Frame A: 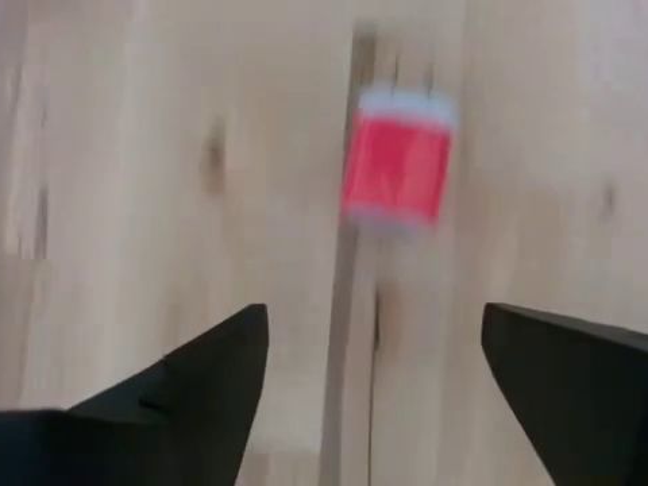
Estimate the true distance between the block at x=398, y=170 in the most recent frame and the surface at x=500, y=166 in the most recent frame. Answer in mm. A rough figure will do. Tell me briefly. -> Best guess: 54mm.
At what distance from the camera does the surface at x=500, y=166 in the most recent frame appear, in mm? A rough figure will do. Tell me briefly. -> The depth is 167mm.
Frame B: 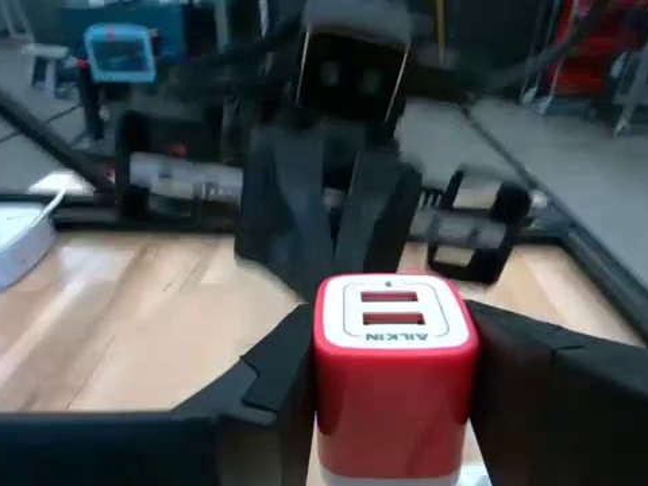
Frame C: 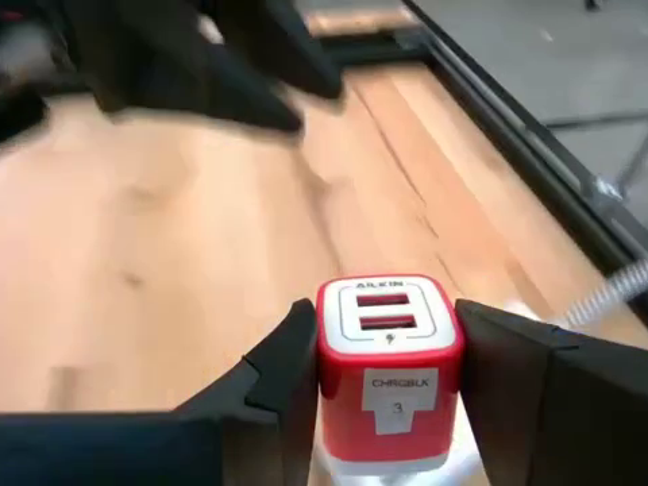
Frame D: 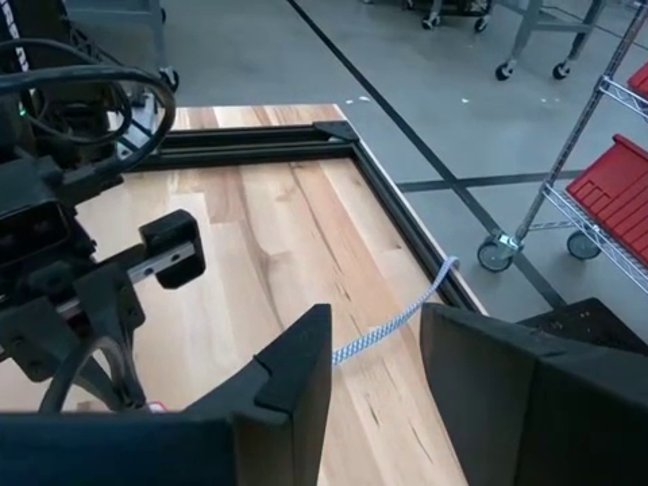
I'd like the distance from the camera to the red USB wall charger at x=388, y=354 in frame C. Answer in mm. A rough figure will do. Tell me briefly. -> Somewhere near 89mm.
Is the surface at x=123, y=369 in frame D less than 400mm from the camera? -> yes
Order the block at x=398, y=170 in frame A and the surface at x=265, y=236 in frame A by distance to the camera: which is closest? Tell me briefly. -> The nearer one is the block at x=398, y=170 in frame A.
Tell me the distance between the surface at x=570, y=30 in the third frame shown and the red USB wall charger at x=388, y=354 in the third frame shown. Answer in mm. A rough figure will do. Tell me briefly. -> Around 3035mm.
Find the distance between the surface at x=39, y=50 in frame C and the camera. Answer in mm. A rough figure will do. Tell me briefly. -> I'd say 144mm.
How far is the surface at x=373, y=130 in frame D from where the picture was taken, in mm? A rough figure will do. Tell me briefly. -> The depth is 2328mm.
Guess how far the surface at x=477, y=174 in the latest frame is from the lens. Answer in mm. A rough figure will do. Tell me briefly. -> It's 2136mm away.
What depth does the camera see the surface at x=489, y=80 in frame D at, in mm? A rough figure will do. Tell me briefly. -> Close to 3139mm.
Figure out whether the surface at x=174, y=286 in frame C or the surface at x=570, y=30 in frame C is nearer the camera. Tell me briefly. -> That would be the surface at x=174, y=286 in frame C.
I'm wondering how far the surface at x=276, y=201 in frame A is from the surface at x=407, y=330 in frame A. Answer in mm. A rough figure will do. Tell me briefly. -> They're about 70mm apart.
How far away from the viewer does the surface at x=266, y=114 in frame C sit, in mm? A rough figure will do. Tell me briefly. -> The surface at x=266, y=114 in frame C sits about 158mm away.
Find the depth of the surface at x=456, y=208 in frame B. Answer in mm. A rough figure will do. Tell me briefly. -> 205mm from the camera.
